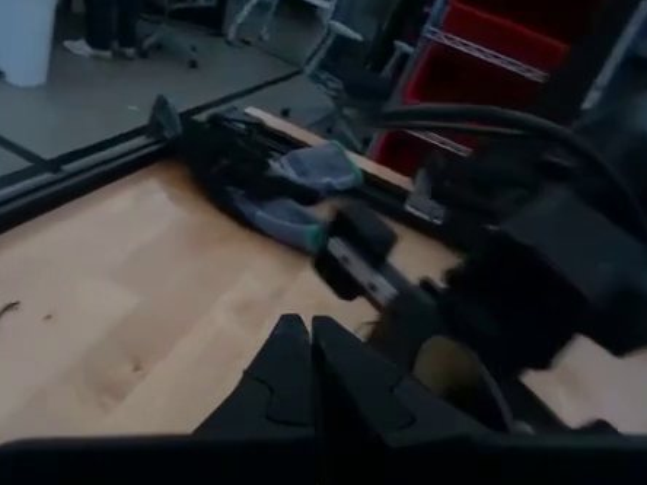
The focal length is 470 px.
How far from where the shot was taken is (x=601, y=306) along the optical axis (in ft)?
0.64

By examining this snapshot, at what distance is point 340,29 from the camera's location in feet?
9.24

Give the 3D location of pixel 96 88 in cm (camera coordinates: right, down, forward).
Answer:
(-129.9, -88.6, 258.7)

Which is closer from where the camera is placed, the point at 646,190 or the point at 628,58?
the point at 646,190

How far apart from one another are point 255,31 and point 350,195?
468.5cm

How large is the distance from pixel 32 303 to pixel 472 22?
1.68 metres

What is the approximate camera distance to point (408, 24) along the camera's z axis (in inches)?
122.90

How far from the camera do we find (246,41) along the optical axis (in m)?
4.70

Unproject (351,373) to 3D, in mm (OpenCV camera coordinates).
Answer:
(4, 21, 76)

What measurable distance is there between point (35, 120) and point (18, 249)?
210.2 cm

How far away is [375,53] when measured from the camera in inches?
123.49

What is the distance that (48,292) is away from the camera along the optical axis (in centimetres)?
31.7

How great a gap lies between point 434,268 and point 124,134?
209.0 cm

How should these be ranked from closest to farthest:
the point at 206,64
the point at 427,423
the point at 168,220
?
the point at 427,423 → the point at 168,220 → the point at 206,64

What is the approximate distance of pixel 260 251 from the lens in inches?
18.20

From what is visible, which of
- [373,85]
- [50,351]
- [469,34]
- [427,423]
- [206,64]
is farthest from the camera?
[206,64]

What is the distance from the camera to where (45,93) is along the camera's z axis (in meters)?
2.31

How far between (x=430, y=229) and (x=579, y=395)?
0.833 ft

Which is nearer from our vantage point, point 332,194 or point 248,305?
point 248,305

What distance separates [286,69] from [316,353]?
15.423 feet

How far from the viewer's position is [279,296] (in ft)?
1.37

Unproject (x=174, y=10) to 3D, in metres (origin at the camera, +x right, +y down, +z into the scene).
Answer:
(-1.152, -1.782, 3.548)

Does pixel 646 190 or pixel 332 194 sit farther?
pixel 332 194
